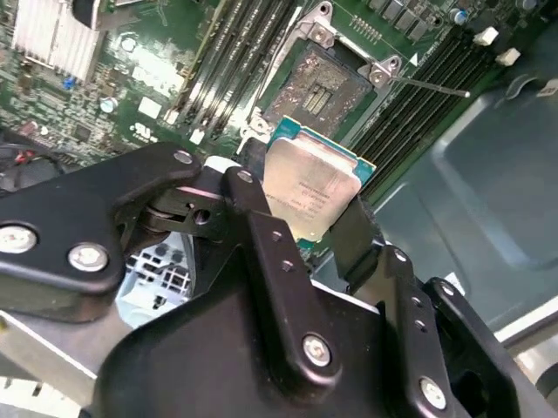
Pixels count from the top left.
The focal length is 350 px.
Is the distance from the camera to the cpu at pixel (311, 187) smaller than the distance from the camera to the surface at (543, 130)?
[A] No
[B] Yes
B
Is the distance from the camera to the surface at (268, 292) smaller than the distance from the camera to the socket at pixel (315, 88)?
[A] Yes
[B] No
A
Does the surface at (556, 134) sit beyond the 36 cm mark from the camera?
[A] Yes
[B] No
B
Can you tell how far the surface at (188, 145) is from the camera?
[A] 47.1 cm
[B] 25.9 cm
B
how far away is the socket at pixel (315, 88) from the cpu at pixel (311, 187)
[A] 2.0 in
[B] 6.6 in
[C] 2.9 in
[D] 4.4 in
D
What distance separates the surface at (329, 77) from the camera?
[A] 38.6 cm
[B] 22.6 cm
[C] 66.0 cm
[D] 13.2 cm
B
